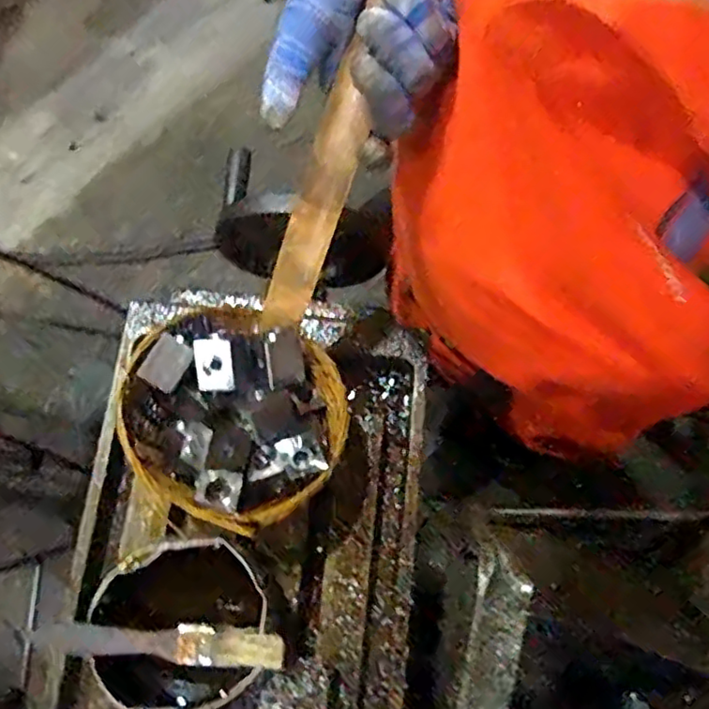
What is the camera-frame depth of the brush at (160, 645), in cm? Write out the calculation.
Opposite edges: (33, 631), (284, 653)
Actual size across the line of sight ~ 15.0 cm
Apparent size = sqrt((284 - 33)**2 + (653 - 631)**2) = 252 px
Focal length ~ 640 px
Distance from the camera = focal length * actual size / apparent size = 640 * 15.0 / 252 = 38.1 cm
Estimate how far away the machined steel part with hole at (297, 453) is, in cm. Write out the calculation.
Opposite edges: (275, 461), (321, 446)
Actual size across the line of sight ~ 2.9 cm
Apparent size = sqrt((321 - 275)**2 + (461 - 446)**2) = 48 px
Distance from the camera = focal length * actual size / apparent size = 640 * 2.9 / 48 = 38.7 cm
